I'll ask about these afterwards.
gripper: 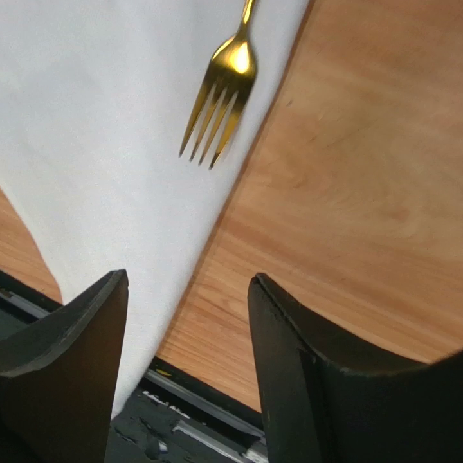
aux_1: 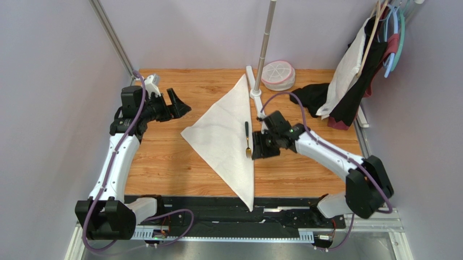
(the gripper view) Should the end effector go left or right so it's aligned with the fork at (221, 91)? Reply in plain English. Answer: The lateral correction needed for the fork at (221, 91) is to the right.
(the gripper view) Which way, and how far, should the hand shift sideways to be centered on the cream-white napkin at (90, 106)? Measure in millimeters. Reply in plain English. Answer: Centering the tool tip on the cream-white napkin at (90, 106) calls for a sideways translation of 54 mm to the left.
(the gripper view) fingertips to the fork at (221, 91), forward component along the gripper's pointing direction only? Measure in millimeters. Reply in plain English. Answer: The along-axis distance from the fingertips to the fork at (221, 91) works out to 97 mm.
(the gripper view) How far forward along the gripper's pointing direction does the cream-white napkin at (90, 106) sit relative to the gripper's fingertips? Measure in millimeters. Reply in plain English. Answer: The axial distance from the jaws to the cream-white napkin at (90, 106) is 118 mm.
